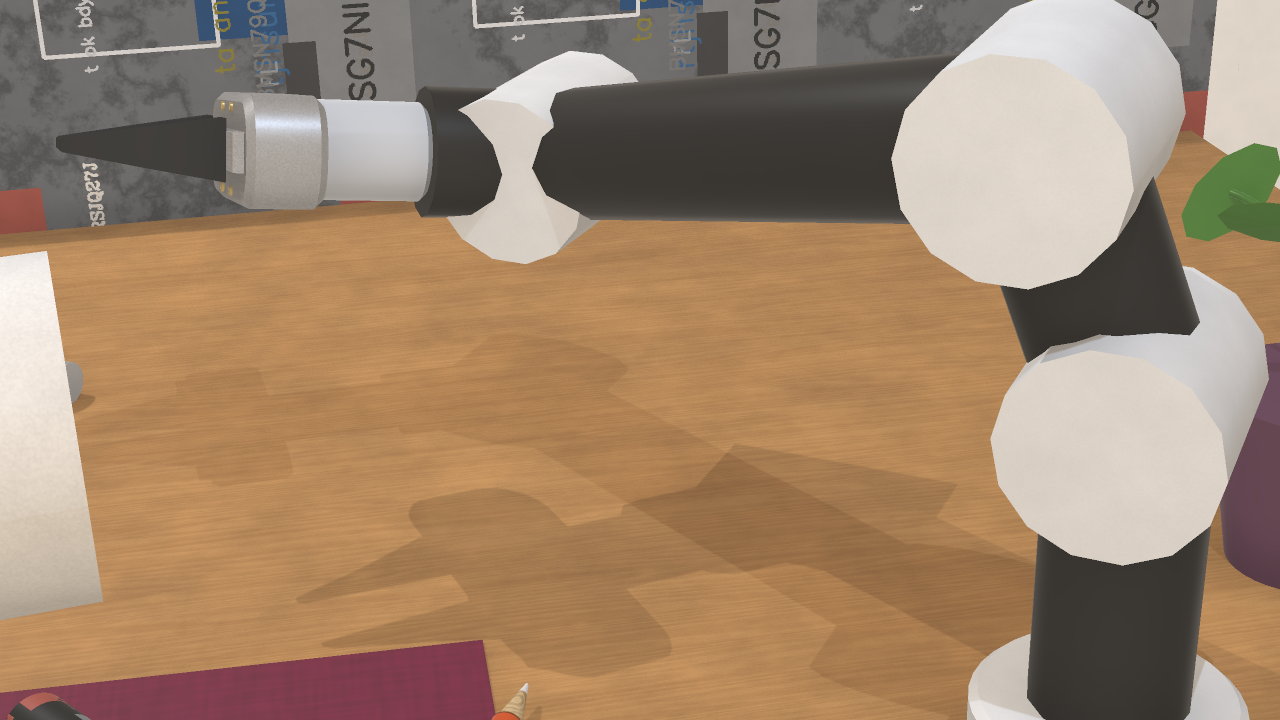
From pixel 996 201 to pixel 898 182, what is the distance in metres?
0.04

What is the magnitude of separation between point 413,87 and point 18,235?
1.066 ft

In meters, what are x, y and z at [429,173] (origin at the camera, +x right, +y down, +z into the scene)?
(-0.111, -0.098, 1.025)

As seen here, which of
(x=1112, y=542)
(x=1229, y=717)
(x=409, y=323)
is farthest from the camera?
(x=409, y=323)

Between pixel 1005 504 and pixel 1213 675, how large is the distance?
0.23 m

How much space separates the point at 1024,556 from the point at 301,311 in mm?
563

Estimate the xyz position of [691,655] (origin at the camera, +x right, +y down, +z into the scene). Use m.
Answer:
(0.025, 0.144, 0.948)

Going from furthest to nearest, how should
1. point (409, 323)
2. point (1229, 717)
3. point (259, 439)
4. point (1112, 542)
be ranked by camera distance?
point (409, 323), point (259, 439), point (1229, 717), point (1112, 542)

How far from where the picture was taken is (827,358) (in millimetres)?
1260

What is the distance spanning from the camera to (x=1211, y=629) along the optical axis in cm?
95.8

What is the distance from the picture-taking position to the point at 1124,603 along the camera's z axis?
789 mm

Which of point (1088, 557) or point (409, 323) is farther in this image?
point (409, 323)

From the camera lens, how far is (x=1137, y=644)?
797 mm

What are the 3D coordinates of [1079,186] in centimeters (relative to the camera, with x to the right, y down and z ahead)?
(16.1, -6.3, 71.2)

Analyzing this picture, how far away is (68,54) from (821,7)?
0.58 meters

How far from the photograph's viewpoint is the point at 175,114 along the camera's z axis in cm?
149.4

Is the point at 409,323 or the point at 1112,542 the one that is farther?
the point at 409,323

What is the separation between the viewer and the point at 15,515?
0.37 metres

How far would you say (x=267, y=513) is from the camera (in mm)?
1088

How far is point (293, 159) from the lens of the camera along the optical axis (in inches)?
37.38

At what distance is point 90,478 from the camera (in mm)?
1132

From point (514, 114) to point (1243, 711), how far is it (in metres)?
0.46
